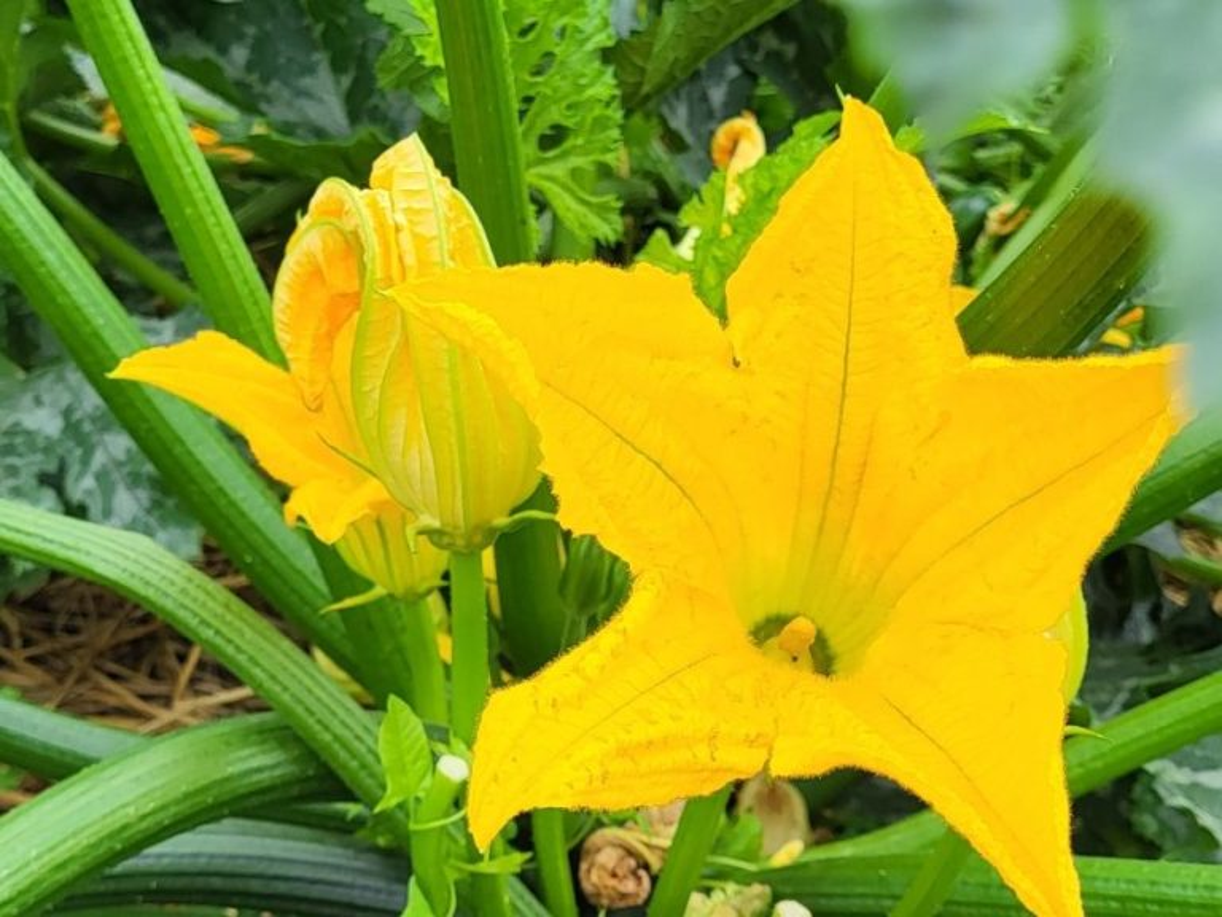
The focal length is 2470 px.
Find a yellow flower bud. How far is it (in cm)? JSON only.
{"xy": [400, 354], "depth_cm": 63.0}
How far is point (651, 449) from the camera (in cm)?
59.1
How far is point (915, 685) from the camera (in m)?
0.59
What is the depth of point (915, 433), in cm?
60.6
